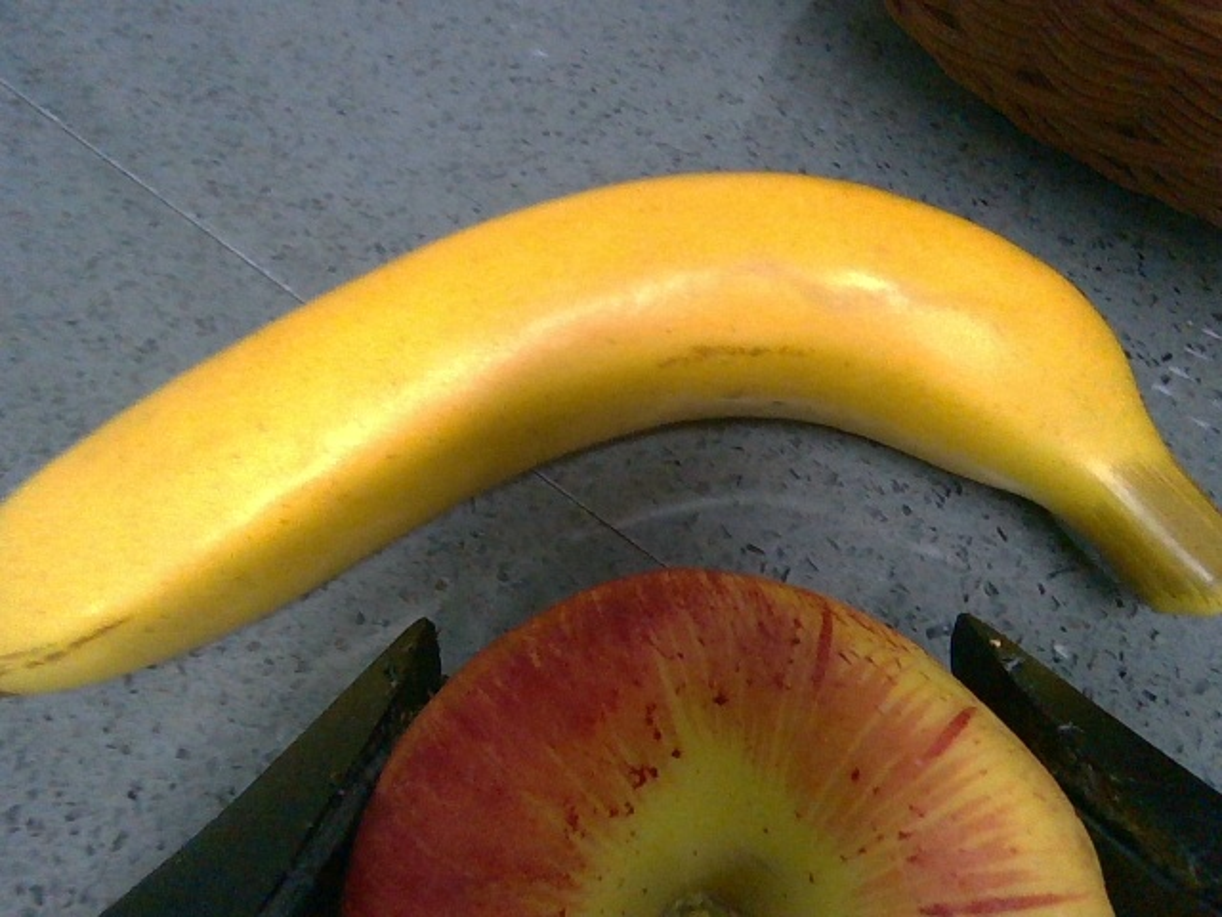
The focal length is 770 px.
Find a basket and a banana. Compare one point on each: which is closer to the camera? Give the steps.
Basket: at (1114, 81), depth ≈ 12.3 cm
Banana: at (583, 319), depth ≈ 10.1 cm
Comparison: 10.1 < 12.3
Answer: banana
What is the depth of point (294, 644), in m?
0.124
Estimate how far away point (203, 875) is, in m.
0.056
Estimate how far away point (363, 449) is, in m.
0.101
